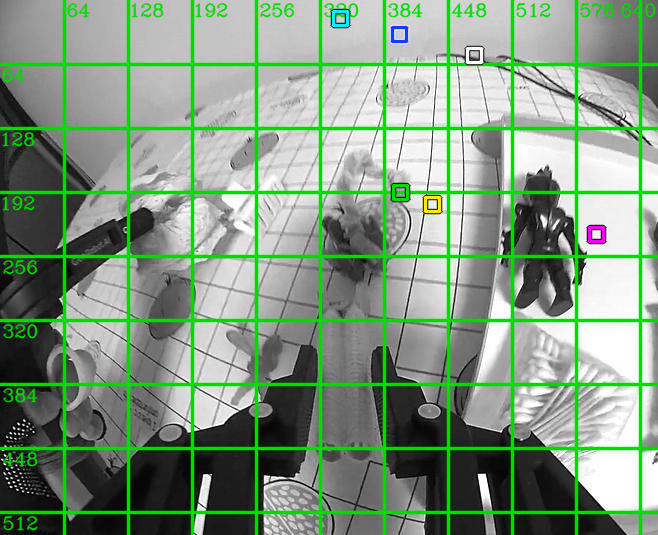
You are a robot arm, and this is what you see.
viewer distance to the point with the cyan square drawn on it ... 36 centimetres
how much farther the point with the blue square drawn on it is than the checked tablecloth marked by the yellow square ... 14 centimetres
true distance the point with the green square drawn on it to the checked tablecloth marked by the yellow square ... 3 centimetres
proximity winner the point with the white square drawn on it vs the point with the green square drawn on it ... the point with the green square drawn on it
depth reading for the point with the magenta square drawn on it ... 15 centimetres
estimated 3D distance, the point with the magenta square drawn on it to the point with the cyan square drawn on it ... 46 centimetres
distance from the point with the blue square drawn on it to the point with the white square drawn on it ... 12 centimetres
